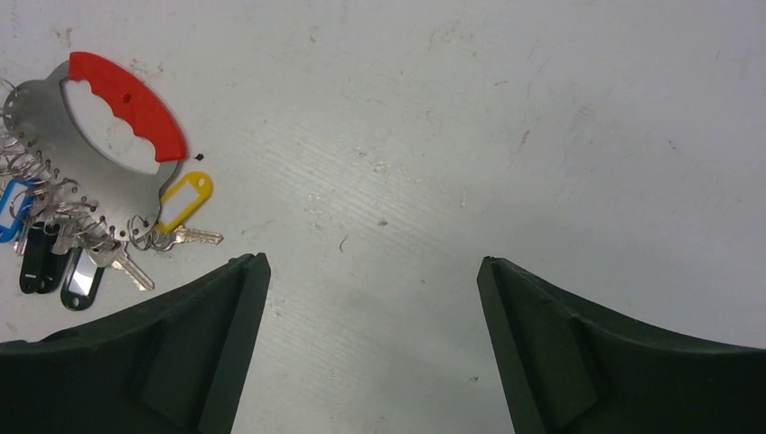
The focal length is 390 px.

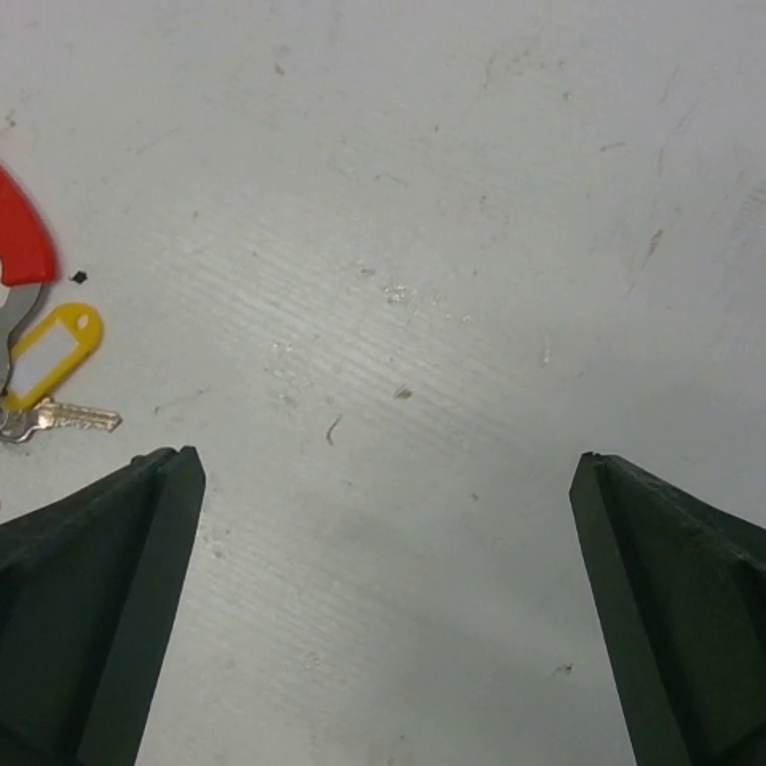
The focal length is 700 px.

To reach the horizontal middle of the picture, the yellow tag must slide right.
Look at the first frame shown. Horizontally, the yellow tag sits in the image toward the left.
